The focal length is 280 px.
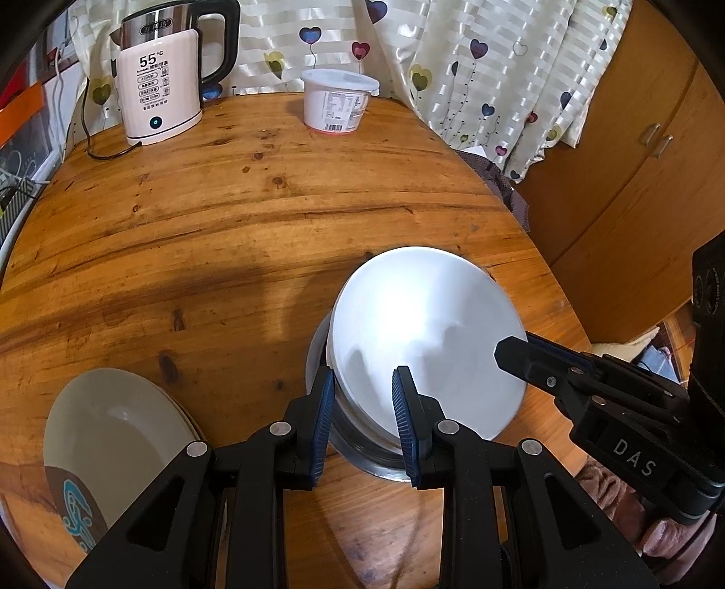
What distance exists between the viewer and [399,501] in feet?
0.510

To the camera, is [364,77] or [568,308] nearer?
[568,308]

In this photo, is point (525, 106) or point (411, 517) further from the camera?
point (525, 106)

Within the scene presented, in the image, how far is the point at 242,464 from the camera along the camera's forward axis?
60mm

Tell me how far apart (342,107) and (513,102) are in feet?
2.221

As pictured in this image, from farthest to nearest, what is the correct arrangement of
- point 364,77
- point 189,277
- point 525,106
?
point 525,106
point 364,77
point 189,277

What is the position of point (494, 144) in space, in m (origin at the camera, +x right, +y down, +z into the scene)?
(0.463, -0.551, 0.767)

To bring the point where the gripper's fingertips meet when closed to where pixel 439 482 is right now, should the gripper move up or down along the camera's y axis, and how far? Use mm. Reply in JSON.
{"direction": "down", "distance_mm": 17}

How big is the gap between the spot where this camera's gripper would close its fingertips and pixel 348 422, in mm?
25

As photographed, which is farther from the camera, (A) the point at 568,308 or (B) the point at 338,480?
(A) the point at 568,308

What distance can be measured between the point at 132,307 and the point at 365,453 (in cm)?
21.4

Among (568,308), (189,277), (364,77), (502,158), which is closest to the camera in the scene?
(189,277)

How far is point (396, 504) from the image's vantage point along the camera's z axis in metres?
0.154

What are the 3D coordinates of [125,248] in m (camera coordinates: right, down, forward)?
(-0.233, -0.054, 0.199)

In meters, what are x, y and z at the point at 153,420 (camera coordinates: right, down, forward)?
(-0.123, 0.069, 0.121)

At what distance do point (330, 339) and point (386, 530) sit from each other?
144 millimetres

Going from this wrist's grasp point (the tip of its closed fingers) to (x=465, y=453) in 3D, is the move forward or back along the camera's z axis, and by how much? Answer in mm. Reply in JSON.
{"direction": "back", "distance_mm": 65}

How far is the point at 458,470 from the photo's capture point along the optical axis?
6.0cm

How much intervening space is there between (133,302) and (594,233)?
1110mm

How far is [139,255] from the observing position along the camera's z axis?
7.88 inches

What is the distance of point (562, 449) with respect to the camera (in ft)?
0.644

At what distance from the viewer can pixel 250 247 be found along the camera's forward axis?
23.2 centimetres

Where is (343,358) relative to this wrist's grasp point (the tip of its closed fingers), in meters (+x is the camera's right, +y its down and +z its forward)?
(-0.007, -0.010, -0.008)

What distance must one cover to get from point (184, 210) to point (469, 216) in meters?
0.338

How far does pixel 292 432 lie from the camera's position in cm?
7.7

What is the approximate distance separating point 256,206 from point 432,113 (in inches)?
24.29

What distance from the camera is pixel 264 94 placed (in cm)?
43.2
